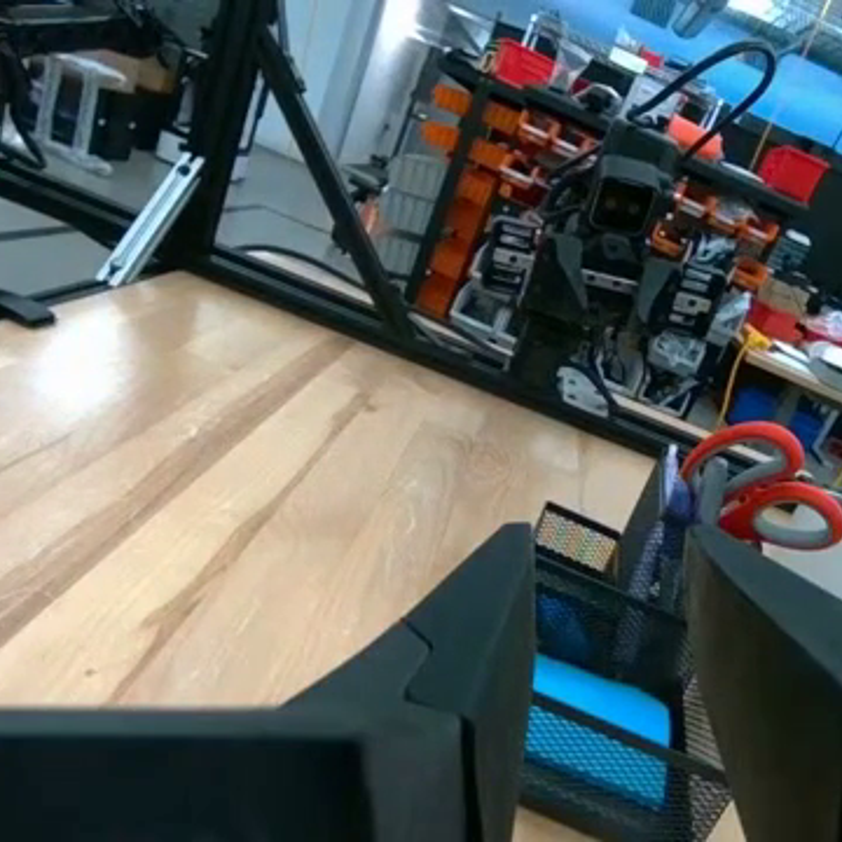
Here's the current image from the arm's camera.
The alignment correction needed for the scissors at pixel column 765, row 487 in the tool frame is 9 cm right and 9 cm down.
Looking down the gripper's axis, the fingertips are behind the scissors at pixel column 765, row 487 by 21 cm.
